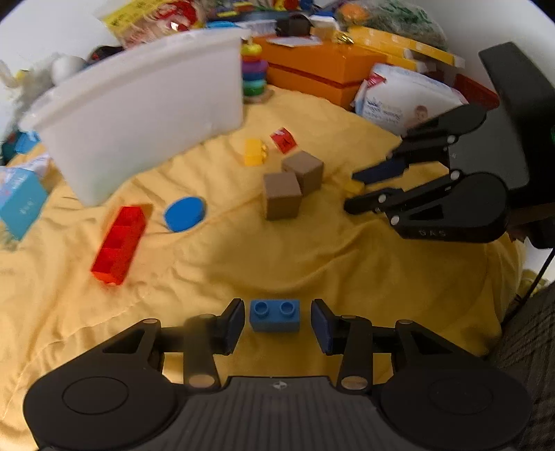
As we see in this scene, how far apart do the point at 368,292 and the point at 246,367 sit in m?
0.097

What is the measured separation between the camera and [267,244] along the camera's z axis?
20.2 centimetres

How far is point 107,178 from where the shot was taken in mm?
228

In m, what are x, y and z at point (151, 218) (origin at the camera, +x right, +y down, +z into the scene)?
(-0.119, -0.027, 0.223)

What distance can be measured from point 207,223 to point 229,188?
4.7cm

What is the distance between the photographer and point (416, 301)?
16.6 cm

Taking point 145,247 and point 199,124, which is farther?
point 199,124

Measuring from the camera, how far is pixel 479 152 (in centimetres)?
12.7

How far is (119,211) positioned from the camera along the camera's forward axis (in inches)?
7.93

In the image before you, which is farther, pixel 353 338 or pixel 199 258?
pixel 199 258

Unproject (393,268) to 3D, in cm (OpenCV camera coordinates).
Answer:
(8.9, 1.6, 18.5)

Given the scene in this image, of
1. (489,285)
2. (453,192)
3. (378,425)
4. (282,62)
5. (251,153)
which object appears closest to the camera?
(378,425)

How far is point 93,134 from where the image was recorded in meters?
0.186

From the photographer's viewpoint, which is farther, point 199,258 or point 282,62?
point 282,62

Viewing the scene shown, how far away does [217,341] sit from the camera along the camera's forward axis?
89 millimetres

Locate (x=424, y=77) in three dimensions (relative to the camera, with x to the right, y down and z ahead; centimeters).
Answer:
(20.3, -23.4, 25.7)

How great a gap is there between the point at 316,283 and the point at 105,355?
14.0cm

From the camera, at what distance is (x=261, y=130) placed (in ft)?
1.002

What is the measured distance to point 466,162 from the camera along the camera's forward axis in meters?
0.133

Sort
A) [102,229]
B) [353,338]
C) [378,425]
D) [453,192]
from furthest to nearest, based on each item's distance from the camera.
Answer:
[102,229]
[453,192]
[353,338]
[378,425]

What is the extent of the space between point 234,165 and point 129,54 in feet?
0.835

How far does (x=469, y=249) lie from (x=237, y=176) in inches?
9.35

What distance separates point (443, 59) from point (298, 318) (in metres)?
0.448
